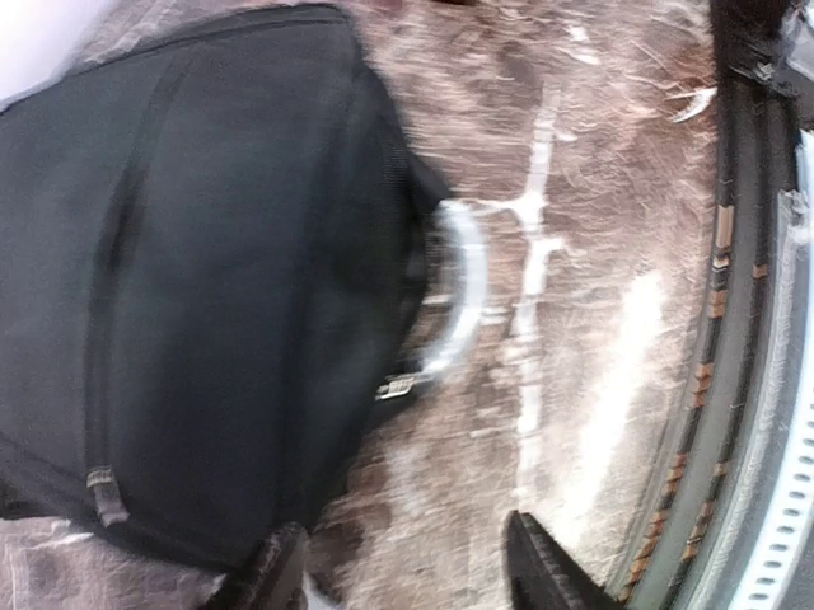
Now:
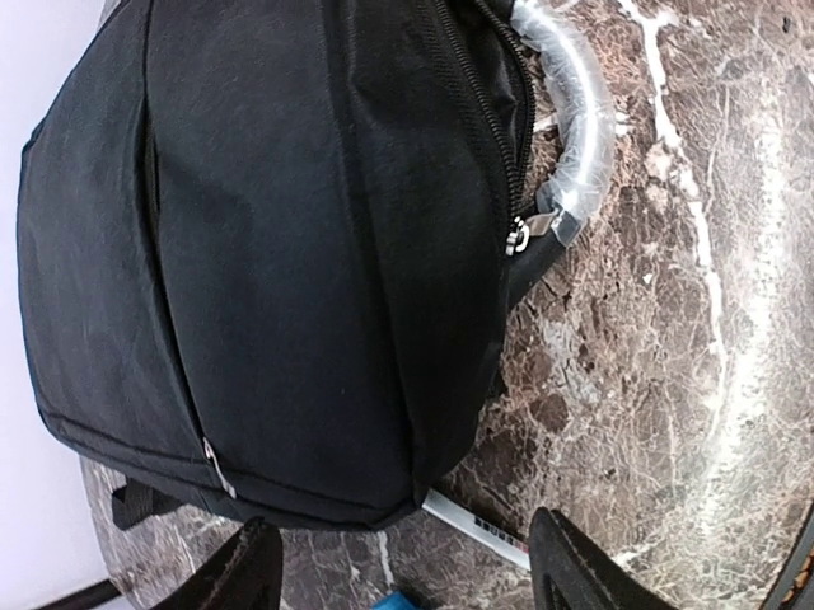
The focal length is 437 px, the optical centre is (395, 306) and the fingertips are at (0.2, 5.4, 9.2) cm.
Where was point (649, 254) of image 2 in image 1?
[479, 417]
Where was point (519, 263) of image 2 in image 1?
[380, 405]
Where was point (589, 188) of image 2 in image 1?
[448, 359]
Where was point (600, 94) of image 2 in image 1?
[481, 292]
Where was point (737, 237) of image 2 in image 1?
[551, 418]
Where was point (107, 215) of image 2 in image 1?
[75, 247]
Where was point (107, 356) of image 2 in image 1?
[21, 361]
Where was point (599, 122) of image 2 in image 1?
[472, 313]
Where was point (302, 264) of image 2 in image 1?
[236, 361]
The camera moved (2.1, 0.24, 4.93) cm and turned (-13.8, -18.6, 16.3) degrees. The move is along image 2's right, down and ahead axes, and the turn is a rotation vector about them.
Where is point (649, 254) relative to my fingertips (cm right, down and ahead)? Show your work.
Same point in image 1: (479, 417)
Lens distortion: too large to triangulate
Estimated depth ~ 14.6 cm
Right of the camera ~ 9.6 cm
Down from the camera ~ -2.0 cm
From the fingertips = (right, down, depth) - fingertips = (9.6, -2.0, 14.6) - (0.2, 5.4, 9.2) = (9.4, -7.4, 5.4) cm
If I closed now, would that point be between the fingertips? no
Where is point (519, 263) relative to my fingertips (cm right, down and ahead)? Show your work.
Same point in image 1: (380, 405)
Lens distortion: too large to triangulate
Estimated depth ~ 14.9 cm
Right of the camera ~ 4.4 cm
Down from the camera ~ -1.5 cm
From the fingertips = (right, down, depth) - fingertips = (4.4, -1.5, 14.9) - (0.2, 5.4, 9.2) = (4.2, -6.9, 5.7) cm
If I closed now, would that point be between the fingertips? no
